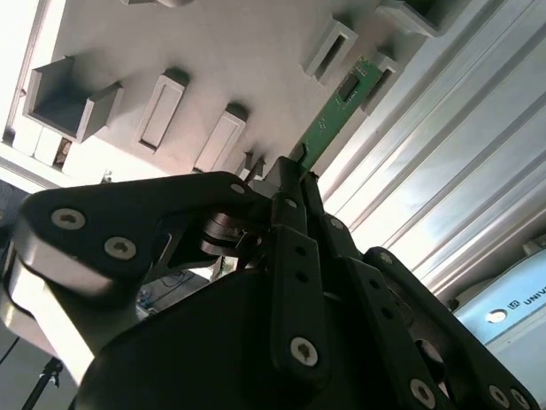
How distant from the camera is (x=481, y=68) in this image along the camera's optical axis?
0.782 feet

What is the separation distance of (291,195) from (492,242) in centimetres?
26.6

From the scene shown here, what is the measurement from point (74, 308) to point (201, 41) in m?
0.20

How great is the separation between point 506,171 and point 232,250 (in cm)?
26.3

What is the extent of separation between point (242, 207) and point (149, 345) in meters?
0.06

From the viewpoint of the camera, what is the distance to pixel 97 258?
2.76 inches

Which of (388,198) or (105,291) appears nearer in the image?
(105,291)

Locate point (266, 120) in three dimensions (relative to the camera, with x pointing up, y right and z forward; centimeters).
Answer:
(6.1, -0.4, 25.4)

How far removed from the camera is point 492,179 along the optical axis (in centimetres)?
28.3

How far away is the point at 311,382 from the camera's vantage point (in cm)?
6.1

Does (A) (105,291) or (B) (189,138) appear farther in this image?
(B) (189,138)

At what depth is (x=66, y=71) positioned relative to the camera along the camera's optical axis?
0.23 meters

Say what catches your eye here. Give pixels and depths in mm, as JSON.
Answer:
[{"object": "pale arm housing", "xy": [504, 332], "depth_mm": 327}]

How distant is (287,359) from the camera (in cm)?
6.3

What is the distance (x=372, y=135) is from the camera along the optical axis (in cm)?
26.5

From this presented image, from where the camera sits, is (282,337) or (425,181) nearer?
(282,337)

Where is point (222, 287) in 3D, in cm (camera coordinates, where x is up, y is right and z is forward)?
(-1.9, -1.2, 8.2)

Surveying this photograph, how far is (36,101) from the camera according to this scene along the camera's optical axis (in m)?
0.21
